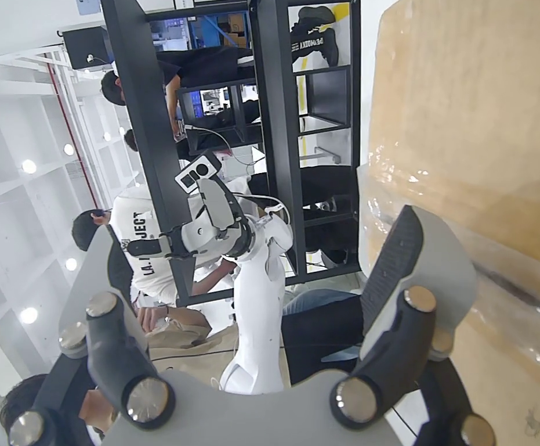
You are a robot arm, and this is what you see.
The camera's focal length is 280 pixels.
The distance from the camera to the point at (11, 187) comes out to 133.0 inches.
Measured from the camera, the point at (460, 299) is 3.1 inches away.
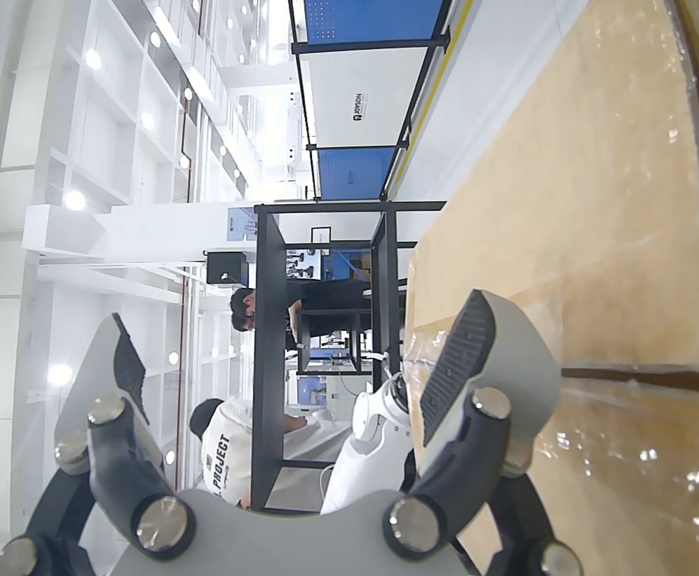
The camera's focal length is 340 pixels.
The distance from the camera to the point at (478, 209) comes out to 8.5 inches.
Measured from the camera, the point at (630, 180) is 4.0 inches away.
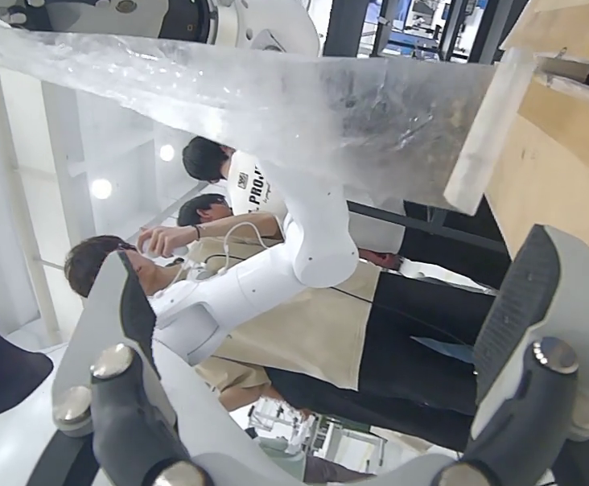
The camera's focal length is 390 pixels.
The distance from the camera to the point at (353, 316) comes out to 36.4 inches.
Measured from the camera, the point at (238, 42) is 11.4 inches away.
